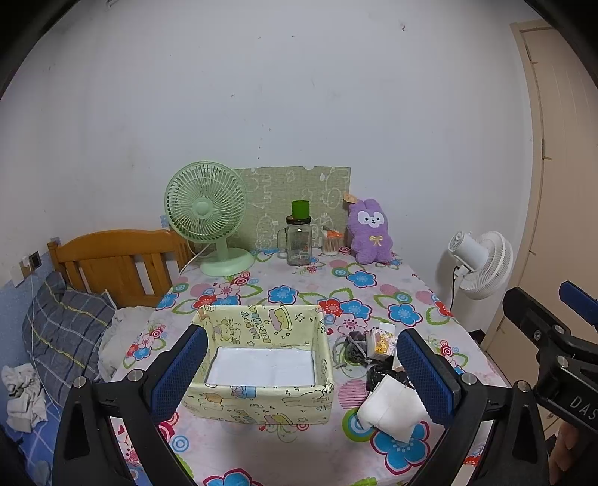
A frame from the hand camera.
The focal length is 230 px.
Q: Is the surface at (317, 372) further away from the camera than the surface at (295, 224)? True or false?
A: false
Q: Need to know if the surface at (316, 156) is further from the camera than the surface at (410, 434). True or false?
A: true
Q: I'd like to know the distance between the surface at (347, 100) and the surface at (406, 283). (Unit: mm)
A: 598 millimetres
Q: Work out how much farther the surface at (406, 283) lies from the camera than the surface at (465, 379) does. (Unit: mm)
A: 520 millimetres
